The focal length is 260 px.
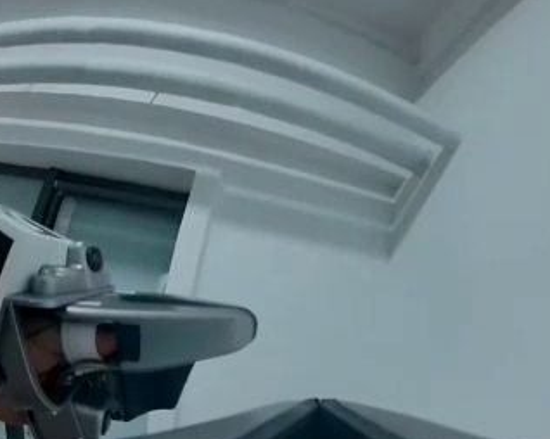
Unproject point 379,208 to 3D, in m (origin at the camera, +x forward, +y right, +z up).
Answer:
(1.381, 0.575, 0.075)

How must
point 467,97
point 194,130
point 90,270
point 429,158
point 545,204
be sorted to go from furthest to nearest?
point 194,130, point 429,158, point 467,97, point 545,204, point 90,270

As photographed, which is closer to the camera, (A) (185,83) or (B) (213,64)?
(A) (185,83)

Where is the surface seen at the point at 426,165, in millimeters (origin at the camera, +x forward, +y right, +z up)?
(1151, 724, 292)

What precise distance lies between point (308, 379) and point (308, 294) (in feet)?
1.28

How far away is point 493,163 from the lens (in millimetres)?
744

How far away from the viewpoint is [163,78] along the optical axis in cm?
102.5

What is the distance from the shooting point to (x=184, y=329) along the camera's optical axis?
0.14 metres

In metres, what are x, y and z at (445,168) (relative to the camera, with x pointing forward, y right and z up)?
(1.016, 0.740, 0.255)

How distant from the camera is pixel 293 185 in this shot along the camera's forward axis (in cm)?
134.5

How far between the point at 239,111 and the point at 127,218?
2.792ft

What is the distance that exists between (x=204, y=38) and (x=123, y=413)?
1039mm

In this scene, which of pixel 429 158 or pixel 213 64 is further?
pixel 213 64

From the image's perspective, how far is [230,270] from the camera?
3.773ft

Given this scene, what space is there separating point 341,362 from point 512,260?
0.85m

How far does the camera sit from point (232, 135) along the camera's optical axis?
1335 mm

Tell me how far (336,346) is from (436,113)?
128.3 cm

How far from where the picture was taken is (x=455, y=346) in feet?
2.24

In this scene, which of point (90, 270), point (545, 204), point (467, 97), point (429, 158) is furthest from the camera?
point (429, 158)

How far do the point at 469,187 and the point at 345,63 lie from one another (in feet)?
4.18

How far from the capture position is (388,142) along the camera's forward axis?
1.13 m

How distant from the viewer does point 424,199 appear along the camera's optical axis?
3.653 feet

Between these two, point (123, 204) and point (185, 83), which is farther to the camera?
point (123, 204)
